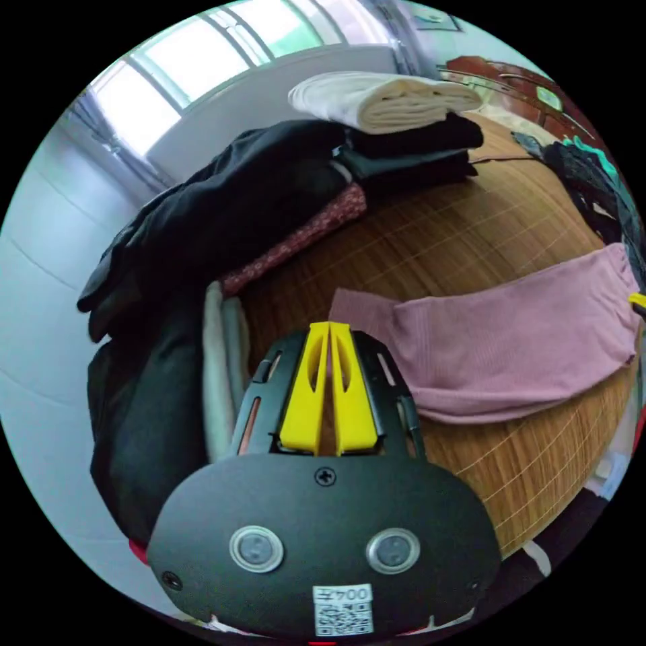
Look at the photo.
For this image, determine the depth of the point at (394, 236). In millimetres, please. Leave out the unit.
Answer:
460
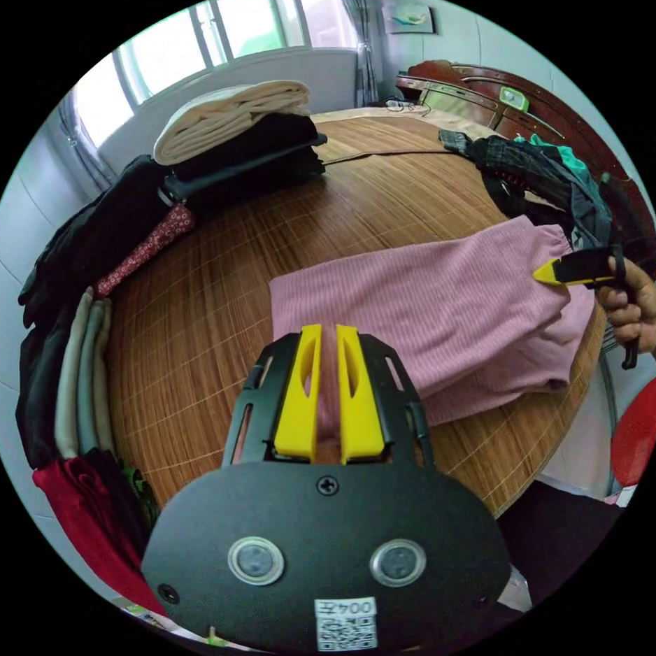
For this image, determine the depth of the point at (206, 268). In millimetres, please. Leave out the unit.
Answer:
377
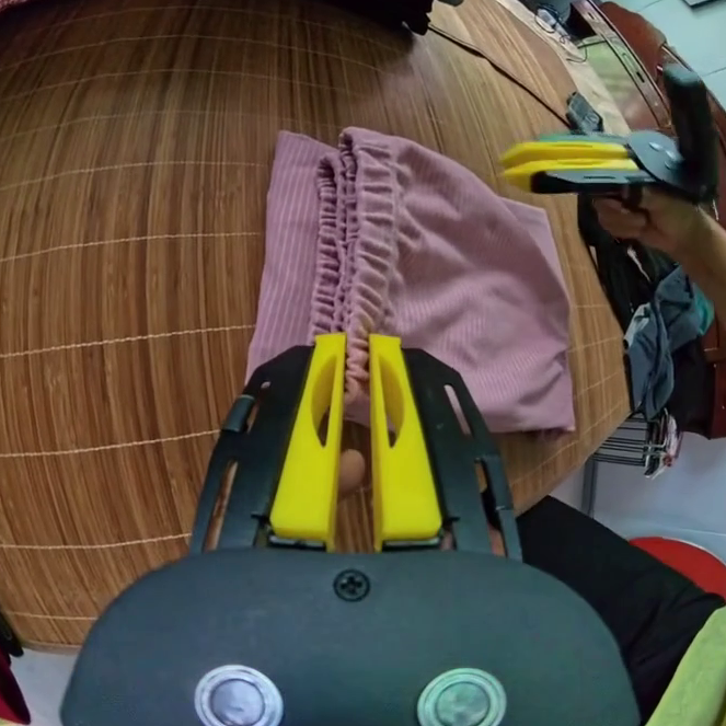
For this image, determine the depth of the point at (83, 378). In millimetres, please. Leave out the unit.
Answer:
184
